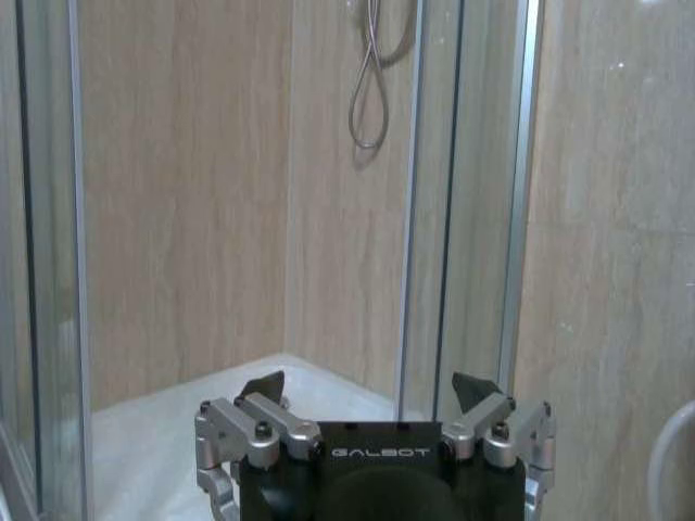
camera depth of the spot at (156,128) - 814 millimeters
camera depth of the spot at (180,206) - 870 millimeters
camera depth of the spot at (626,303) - 617 millimeters
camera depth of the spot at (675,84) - 570 millimeters
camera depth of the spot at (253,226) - 1029 millimeters
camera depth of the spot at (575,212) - 655 millimeters
